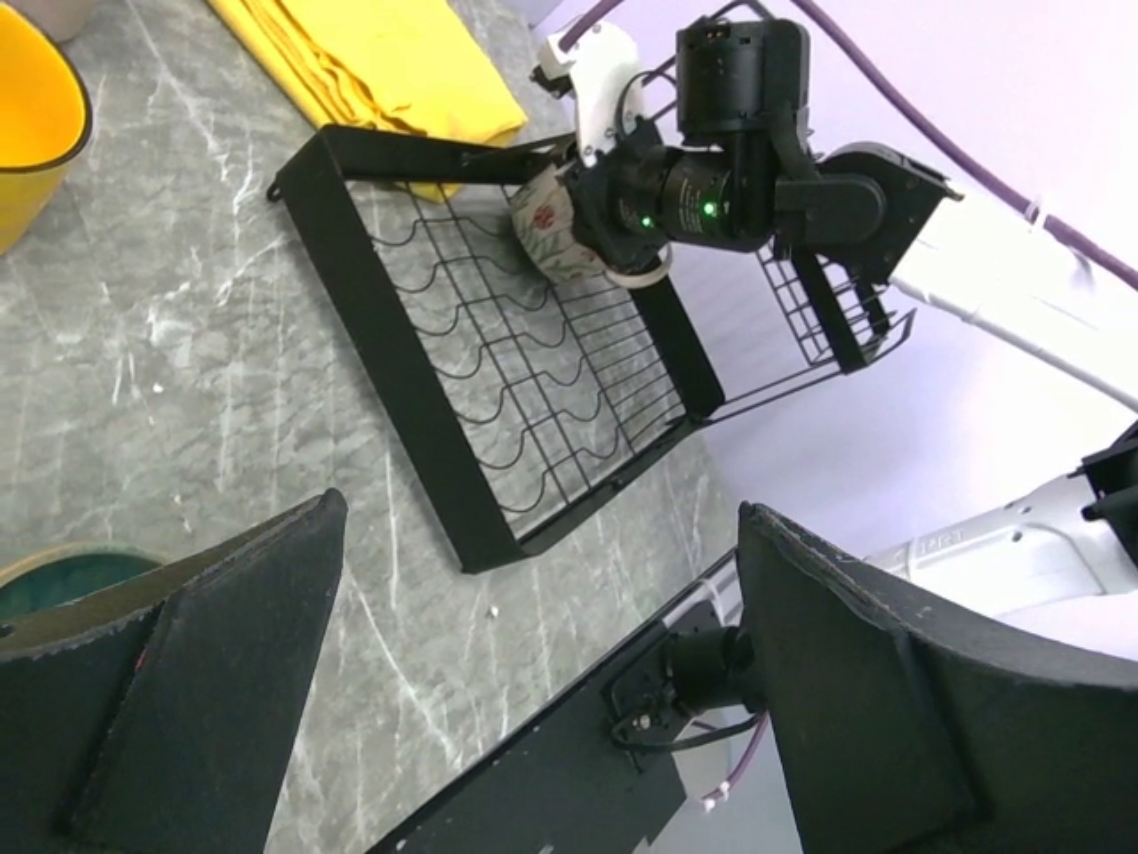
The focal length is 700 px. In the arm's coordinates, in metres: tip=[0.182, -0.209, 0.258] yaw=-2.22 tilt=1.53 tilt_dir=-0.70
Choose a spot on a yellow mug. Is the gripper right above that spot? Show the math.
Yellow mug: pixel (45, 105)
Spot straight below the gripper: (91, 699)
Offset right in the picture ≈ -0.123 m
Offset up in the picture ≈ 0.203 m
Picture right, in the arm's axes = (cos(yaw), sin(yaw)) = (cos(-2.22), sin(-2.22)) = (-0.605, -0.797)
Picture up, in the arm's axes = (-sin(yaw), cos(yaw)) = (0.797, -0.605)
Move = offset right · picture right + offset up · picture up = -0.123 · (-0.605, -0.797) + 0.203 · (0.797, -0.605) = (0.236, -0.025) m
Goal = tip + move = (0.182, -0.209) + (0.236, -0.025) = (0.418, -0.234) m
Distance to move = √(0.236² + (-0.025)²) = 0.237 m
Lined up (within 0.02 m)? 0.237 ≥ 0.02, so no
